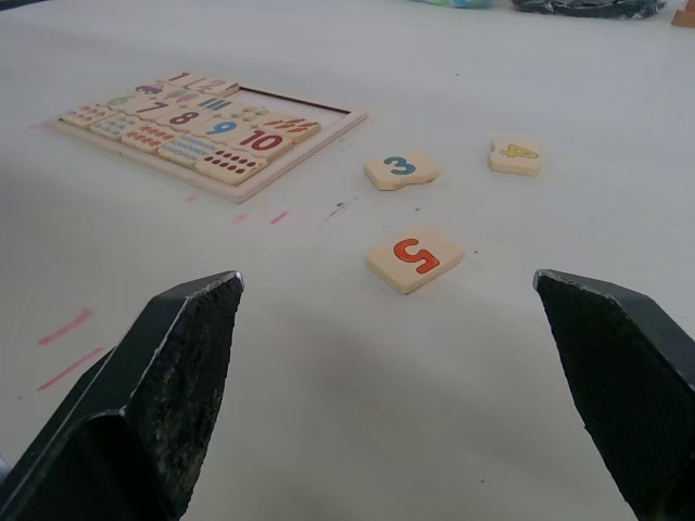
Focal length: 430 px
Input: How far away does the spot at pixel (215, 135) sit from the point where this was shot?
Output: approximately 27.8 centimeters
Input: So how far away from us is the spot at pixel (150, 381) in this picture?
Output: approximately 6.0 centimeters
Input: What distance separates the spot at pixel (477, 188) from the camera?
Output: approximately 22.7 centimeters
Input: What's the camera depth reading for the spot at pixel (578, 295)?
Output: approximately 8.4 centimeters
